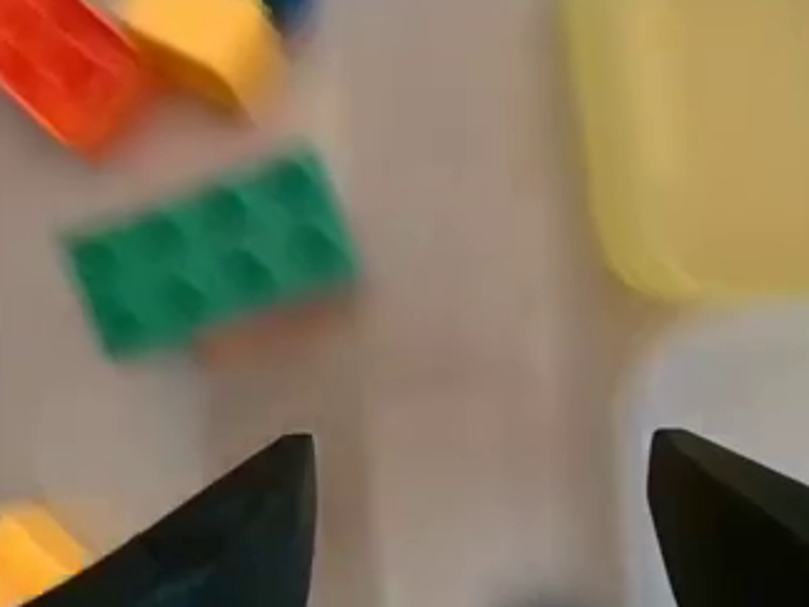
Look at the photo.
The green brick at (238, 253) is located 9.9cm from the end effector's fingertips.
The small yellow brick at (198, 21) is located 14.8cm from the end effector's fingertips.
